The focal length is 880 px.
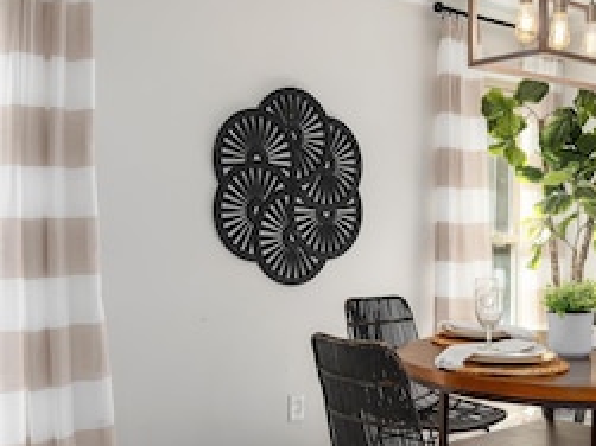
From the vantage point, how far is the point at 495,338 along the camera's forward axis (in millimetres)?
3156

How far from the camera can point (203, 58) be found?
3926 mm

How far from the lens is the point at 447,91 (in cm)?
474

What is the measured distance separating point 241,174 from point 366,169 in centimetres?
80

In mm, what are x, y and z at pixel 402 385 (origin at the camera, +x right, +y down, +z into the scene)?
(273, 420, 2268)

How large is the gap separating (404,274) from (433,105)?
0.94 meters

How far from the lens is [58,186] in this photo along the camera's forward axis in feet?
11.1

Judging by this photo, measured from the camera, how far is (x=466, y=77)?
189 inches

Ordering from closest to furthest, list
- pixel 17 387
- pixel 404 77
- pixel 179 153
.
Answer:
1. pixel 17 387
2. pixel 179 153
3. pixel 404 77

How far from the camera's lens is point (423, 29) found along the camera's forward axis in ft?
15.7

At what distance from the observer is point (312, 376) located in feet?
14.2

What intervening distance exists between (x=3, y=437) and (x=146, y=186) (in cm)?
112

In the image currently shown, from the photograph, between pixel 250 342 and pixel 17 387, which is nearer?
pixel 17 387

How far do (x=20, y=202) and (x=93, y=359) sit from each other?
25.7 inches

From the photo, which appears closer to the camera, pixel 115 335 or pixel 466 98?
pixel 115 335

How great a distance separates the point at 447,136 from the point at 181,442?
2.12 metres

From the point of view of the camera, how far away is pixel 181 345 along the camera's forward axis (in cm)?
387

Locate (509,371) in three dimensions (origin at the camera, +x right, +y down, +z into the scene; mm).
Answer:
(622, 436, 2549)

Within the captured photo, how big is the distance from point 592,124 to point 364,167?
1.65 metres

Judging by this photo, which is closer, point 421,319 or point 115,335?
point 115,335

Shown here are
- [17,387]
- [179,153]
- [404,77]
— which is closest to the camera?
[17,387]

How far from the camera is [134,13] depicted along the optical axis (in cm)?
372

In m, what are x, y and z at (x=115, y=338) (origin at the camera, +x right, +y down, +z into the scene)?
(-0.73, 0.47, 3.67)
